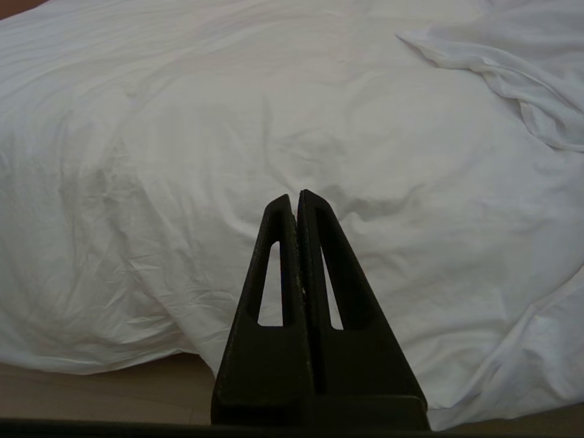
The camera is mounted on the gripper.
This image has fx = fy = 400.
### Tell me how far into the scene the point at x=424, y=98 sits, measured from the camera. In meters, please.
Approximately 0.536 meters.

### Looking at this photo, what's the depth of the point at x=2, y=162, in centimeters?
The depth is 51.8 centimeters.

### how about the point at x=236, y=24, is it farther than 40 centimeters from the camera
yes

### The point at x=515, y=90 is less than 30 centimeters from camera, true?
no

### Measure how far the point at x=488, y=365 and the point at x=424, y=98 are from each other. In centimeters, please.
Roughly 35.1 centimeters.

